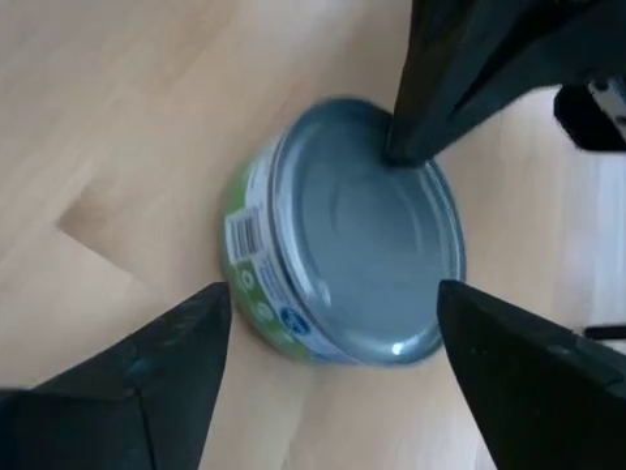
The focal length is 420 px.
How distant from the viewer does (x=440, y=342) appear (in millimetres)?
137

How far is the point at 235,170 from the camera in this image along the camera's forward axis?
0.15 m

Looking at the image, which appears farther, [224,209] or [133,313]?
[224,209]

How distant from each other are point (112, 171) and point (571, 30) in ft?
0.49

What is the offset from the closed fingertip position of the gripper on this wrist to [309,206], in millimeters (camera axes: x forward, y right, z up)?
(14, -6, 27)

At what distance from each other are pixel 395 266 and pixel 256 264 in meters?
0.04

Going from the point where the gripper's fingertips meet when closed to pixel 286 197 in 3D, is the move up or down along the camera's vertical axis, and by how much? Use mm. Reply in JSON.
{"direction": "up", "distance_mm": 29}

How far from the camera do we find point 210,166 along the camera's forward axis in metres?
0.15

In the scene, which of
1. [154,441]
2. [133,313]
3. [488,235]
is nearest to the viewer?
[154,441]

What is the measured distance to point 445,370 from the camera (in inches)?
7.73

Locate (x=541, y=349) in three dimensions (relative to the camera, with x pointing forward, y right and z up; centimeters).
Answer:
(7.3, 3.8, -1.9)

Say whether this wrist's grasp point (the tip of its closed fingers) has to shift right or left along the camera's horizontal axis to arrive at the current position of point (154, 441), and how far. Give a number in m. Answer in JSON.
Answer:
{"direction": "left", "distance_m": 0.030}

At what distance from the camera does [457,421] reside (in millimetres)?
193

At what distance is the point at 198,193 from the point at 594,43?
0.446ft

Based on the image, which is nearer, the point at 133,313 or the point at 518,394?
the point at 518,394

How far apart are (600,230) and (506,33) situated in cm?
27.1

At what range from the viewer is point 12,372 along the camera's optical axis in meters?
0.10

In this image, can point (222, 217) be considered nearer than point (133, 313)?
No

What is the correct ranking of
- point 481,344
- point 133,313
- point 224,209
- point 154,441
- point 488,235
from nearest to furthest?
point 154,441
point 481,344
point 133,313
point 224,209
point 488,235

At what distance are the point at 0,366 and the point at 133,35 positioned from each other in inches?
4.26

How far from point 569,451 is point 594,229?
329mm

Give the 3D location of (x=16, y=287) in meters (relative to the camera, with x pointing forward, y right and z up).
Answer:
(0.104, -0.075, -0.013)

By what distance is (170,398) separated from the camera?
7.1cm

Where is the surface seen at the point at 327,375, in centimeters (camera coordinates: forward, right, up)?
(15.7, 0.5, -5.1)

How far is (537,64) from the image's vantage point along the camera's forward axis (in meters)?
0.14

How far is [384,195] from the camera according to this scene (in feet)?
0.47

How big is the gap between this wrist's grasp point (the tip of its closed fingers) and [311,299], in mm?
8
